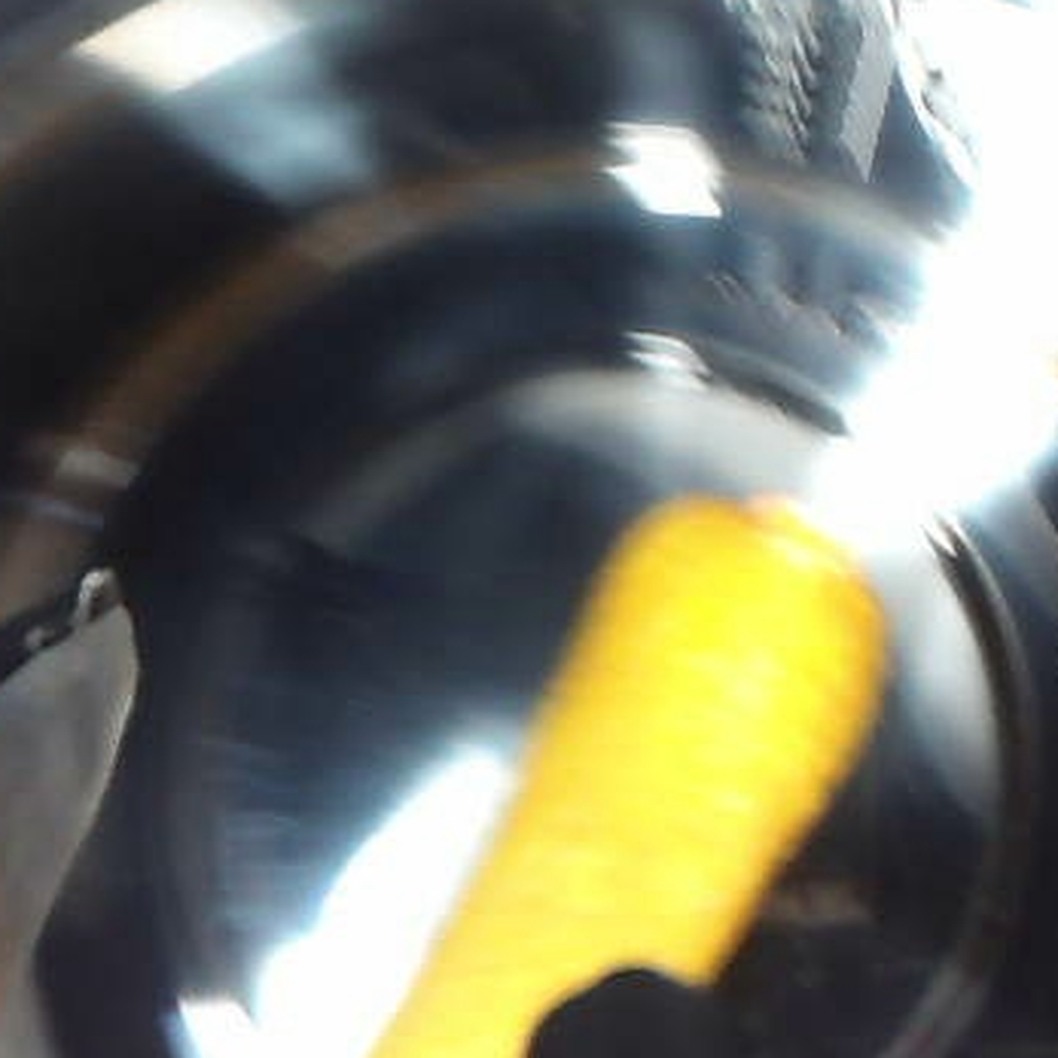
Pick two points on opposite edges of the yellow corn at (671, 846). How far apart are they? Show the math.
Actual size ≈ 3.5 cm
Edges: (519, 771), (766, 893)
Size in the image = √((766 - 519)² + (893 - 771)²) = 275 px
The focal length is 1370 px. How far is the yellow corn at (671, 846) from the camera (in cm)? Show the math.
Distance from the camera = focal length × actual size / size in the image = 1370 × 3.5 / 275 = 17.4 cm
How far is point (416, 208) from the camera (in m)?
0.219
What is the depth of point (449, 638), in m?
0.231
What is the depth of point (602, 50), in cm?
19.3
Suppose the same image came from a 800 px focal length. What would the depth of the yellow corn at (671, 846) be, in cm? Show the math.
Distance from the camera = focal length × actual size / size in the image = 800 × 3.5 / 275 = 10.2 cm
